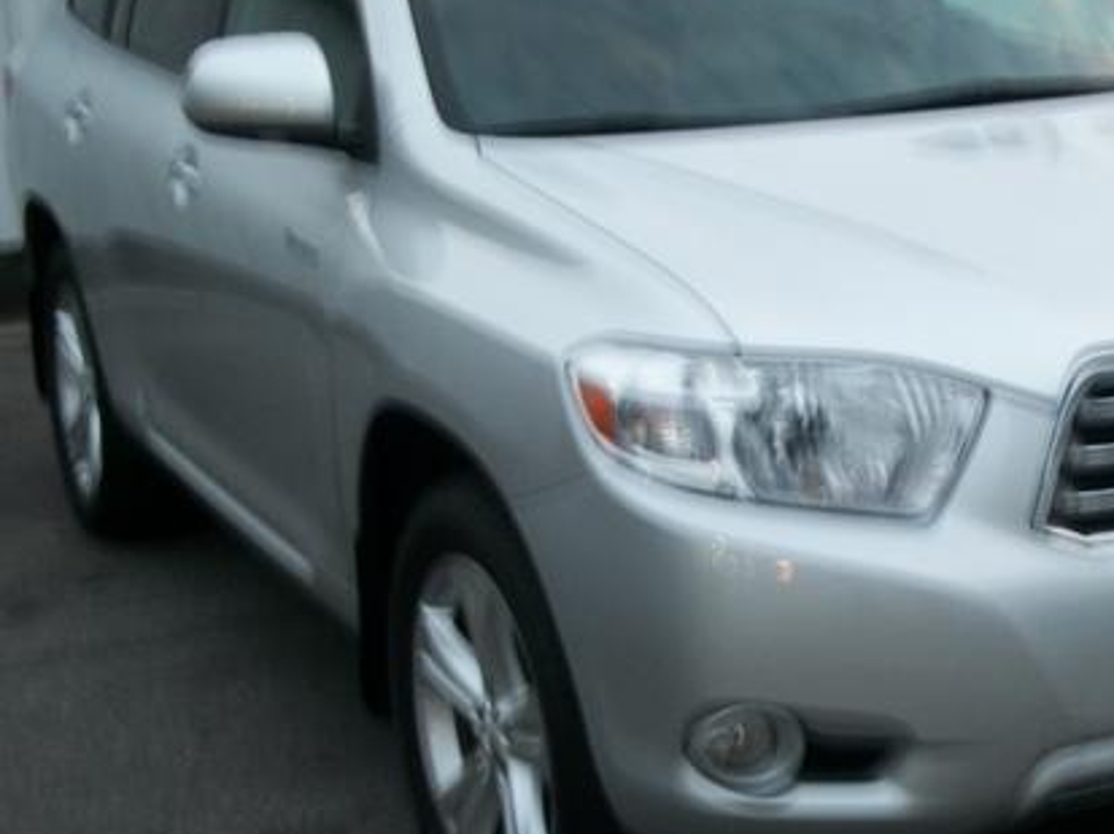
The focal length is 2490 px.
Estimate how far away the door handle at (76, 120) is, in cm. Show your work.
Opposite edges: (83, 90), (70, 144)
Actual span ≈ 12.2 cm
Apparent span = √((83 − 70)² + (144 − 90)²) = 56 px
Distance from the camera = focal length × actual span / apparent span = 2490 × 12.2 / 56 = 542.5 cm
